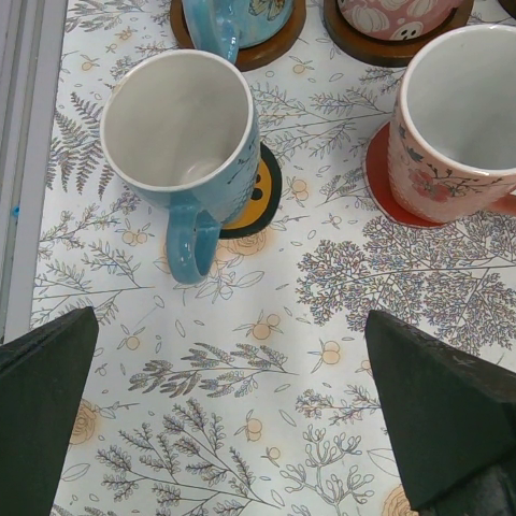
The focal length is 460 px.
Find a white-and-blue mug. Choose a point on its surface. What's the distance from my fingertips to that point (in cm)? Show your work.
Where the fingertips would meet: at (228, 321), depth ≈ 14.9 cm
White-and-blue mug: at (177, 120), depth ≈ 29.4 cm
Ahead = object depth − fingertip depth = 29.4 − 14.9 = 14.5 cm
Right of the fingertips ≈ -3.4 cm
Down from the fingertips ≈ -10.9 cm
Straight-line distance = √(ahead² + right² + down²) = √(14.5² + (-3.4)² + (-10.9)²) = 18.5 cm
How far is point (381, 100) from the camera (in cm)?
33.8
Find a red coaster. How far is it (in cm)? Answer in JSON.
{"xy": [376, 151], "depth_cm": 32.7}
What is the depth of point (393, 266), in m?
0.307
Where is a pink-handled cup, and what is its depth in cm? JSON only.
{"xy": [485, 124], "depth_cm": 27.0}
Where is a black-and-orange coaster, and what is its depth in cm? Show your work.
Position in the image: (260, 210)
Edges: (241, 237), (277, 161)
Span in pixels = √((277 − 241)² + (237 − 161)²) = 84 px
True span ≈ 6.2 cm
Distance = focal length × true span ÷ span in pixels = 460 × 6.2 ÷ 84 = 34.0 cm
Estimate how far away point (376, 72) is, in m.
0.344
